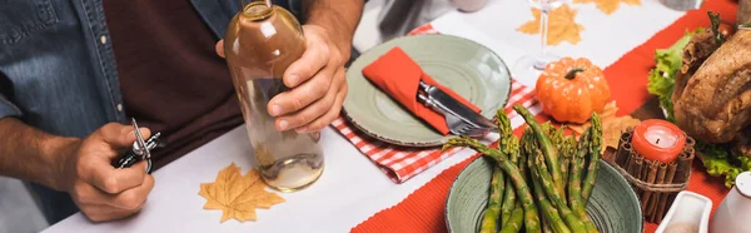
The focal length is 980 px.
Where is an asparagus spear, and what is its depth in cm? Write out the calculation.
Position in the image: (512, 155)
Endpoints: (503, 109), (505, 224)
Span in pixels = sqrt((505 - 503)^2 + (224 - 109)^2) = 115 px
True span ≈ 16.5 cm
Distance = focal length * true span / span in pixels = 980 * 16.5 / 115 = 140.6 cm
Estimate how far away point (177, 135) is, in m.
1.846
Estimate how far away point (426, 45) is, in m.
1.777
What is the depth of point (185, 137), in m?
1.852
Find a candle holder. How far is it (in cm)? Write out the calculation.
Position in the image: (652, 174)
Endpoints: (618, 147), (676, 194)
Span in pixels = sqrt((676 - 618)^2 + (194 - 147)^2) = 75 px
True span ≈ 10.4 cm
Distance = focal length * true span / span in pixels = 980 * 10.4 / 75 = 135.9 cm
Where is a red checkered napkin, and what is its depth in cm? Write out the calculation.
Position in the image: (417, 158)
Endpoints: (369, 158), (535, 100)
Span in pixels = sqrt((535 - 369)^2 + (158 - 100)^2) = 176 px
True span ≈ 27.5 cm
Distance = focal length * true span / span in pixels = 980 * 27.5 / 176 = 153.1 cm
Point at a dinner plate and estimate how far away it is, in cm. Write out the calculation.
Position in the image: (442, 68)
Endpoints: (344, 112), (503, 63)
Span in pixels = sqrt((503 - 344)^2 + (112 - 63)^2) = 166 px
True span ≈ 28.2 cm
Distance = focal length * true span / span in pixels = 980 * 28.2 / 166 = 166.5 cm
